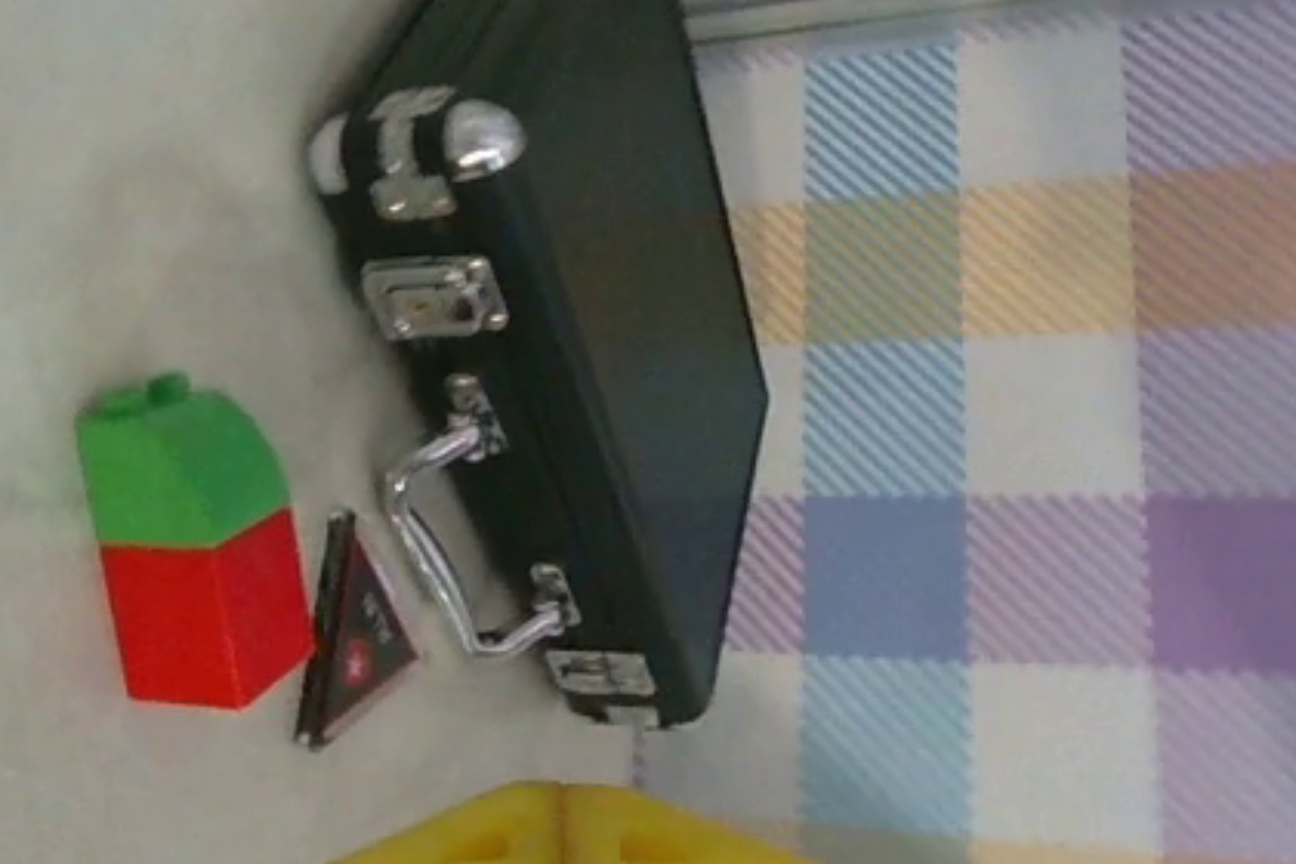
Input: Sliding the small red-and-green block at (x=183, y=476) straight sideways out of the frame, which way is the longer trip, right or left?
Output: Right
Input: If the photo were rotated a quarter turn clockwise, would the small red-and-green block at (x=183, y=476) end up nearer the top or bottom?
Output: Top
